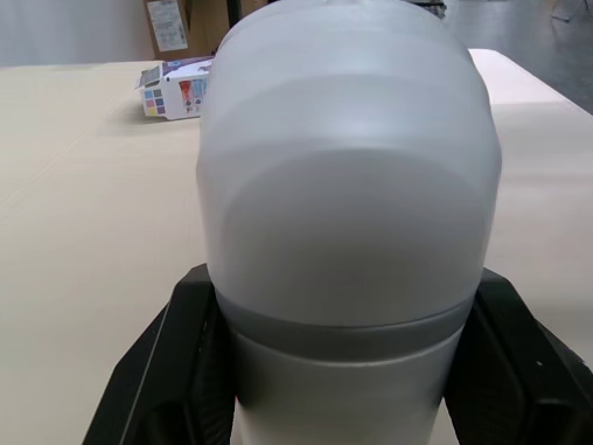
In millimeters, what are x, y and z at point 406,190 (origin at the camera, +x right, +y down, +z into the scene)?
(14, -4, 58)

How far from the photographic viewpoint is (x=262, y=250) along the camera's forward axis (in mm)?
61

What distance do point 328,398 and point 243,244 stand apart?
1.10 inches

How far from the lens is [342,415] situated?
72mm

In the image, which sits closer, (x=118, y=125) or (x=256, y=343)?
(x=256, y=343)

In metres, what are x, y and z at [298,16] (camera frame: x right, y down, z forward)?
(0.000, -0.033, 0.075)

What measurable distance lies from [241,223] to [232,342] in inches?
0.88

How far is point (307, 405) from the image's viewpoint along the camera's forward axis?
2.80 inches

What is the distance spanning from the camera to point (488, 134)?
6.4 cm

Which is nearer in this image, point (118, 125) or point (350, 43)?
point (350, 43)

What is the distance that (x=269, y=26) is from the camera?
76 mm

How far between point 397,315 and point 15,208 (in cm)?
28.1

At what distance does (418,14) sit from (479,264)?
0.138ft

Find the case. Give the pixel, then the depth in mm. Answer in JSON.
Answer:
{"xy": [349, 197], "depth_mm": 57}

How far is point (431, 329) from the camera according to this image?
6.5 cm

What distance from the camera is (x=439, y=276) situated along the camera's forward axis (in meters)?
0.062

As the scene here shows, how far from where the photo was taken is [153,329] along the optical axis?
0.067 meters
